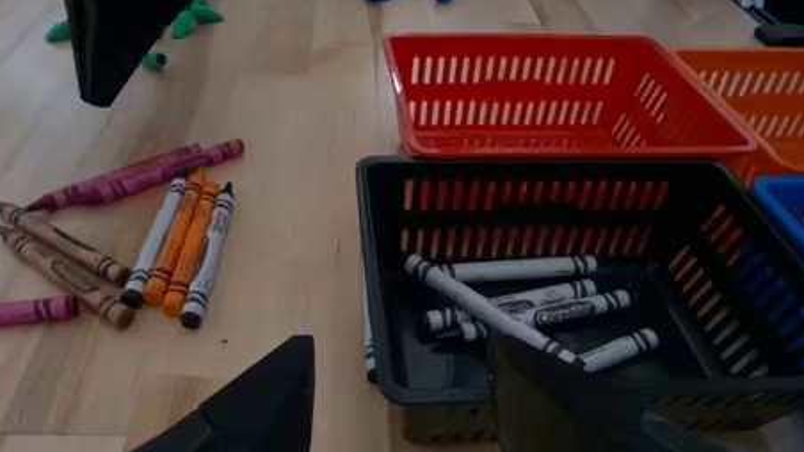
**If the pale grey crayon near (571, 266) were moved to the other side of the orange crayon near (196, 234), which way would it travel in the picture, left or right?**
left

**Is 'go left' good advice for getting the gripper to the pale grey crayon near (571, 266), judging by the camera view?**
no

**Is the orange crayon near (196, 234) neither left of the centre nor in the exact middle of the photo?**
no

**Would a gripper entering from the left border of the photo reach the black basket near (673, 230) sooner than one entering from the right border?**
no

